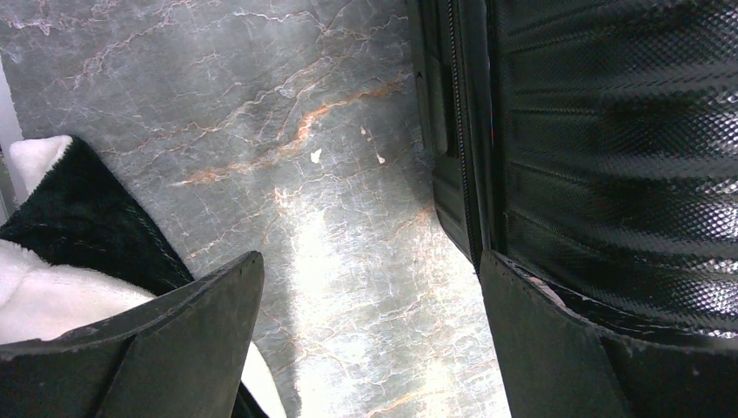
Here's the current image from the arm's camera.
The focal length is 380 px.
Relative to the camera, the surface at 199,143 sits at a depth of 10 in.
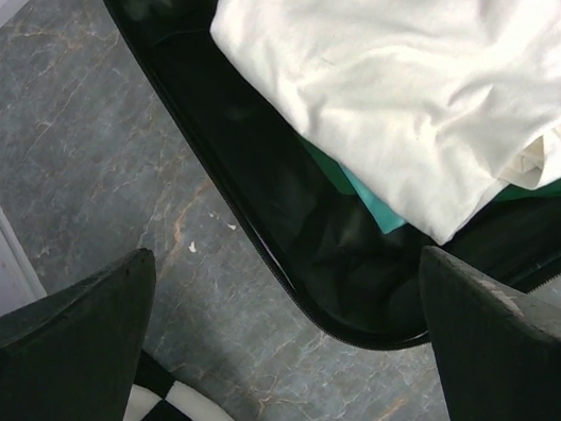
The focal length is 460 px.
Relative to the camera, the surface at 134,102 sits at a depth of 18 in.
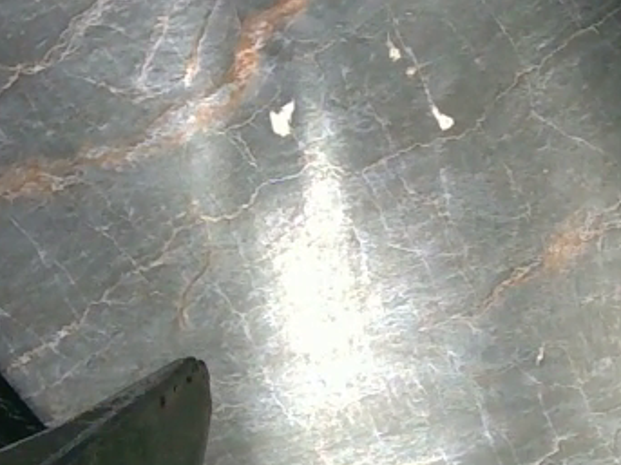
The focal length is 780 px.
Relative to the camera, the surface at 458,455 sits at a depth of 11 in.
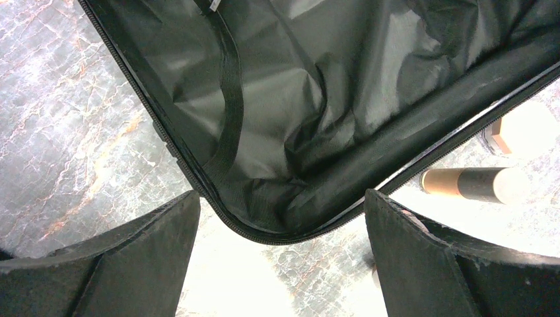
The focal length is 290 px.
Relative to the camera, the surface at 35,220 sits at a depth of 12 in.
